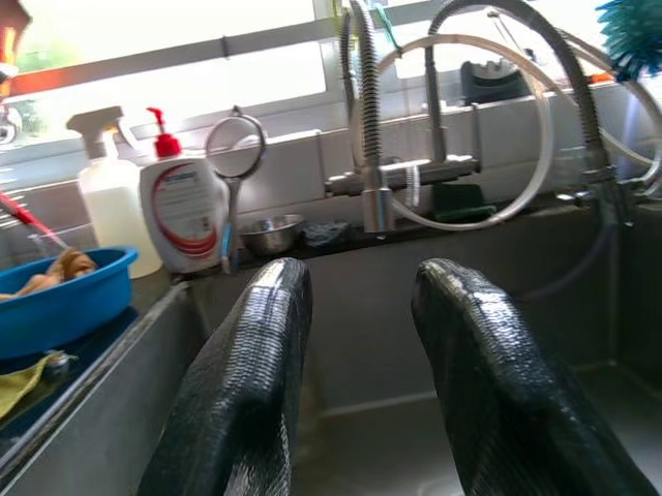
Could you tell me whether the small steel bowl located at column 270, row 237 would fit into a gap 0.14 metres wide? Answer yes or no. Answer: Yes
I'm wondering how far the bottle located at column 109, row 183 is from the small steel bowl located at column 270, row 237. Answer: 0.200 metres
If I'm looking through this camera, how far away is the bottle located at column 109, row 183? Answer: 0.480 metres
